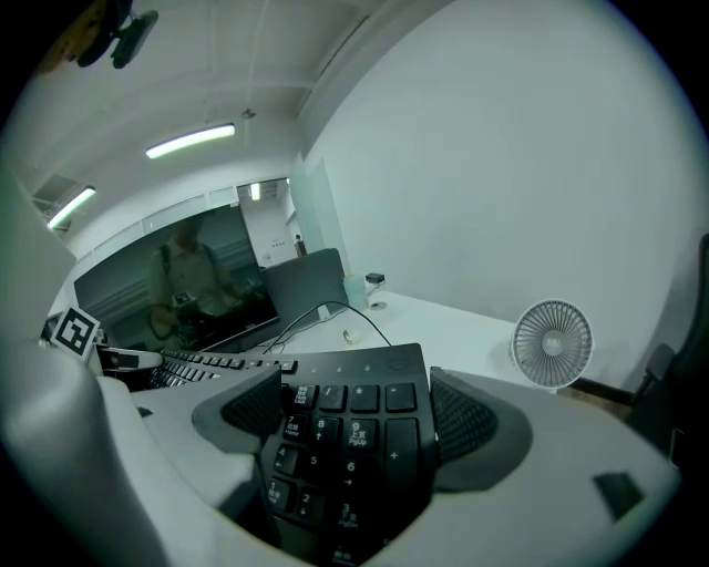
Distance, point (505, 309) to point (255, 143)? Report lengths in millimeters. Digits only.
3737
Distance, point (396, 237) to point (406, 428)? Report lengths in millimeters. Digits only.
1444
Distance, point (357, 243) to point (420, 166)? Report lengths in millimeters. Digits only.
1083
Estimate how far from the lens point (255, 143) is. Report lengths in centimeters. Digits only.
199.3
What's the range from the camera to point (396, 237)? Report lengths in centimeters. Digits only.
138.6
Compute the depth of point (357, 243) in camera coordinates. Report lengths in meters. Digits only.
1.899
